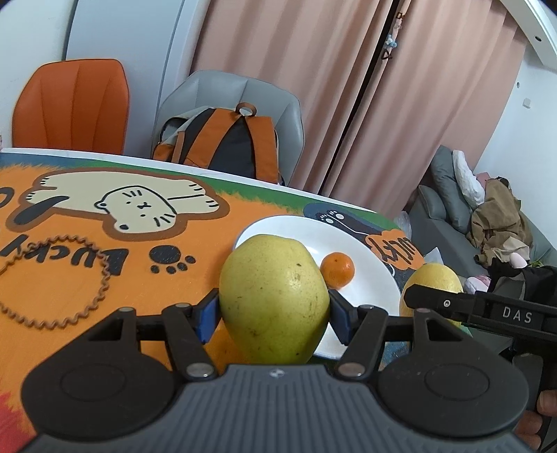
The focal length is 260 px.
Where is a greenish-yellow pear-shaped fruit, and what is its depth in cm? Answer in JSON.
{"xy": [275, 299], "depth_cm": 11.5}
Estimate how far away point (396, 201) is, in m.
1.956
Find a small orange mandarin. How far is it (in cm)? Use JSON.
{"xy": [337, 270], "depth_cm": 29.6}
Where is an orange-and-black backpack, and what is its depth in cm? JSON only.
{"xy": [226, 143], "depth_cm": 66.9}
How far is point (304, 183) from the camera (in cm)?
170.5
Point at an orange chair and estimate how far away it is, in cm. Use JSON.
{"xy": [73, 104], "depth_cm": 64.5}
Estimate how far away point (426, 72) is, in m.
1.280
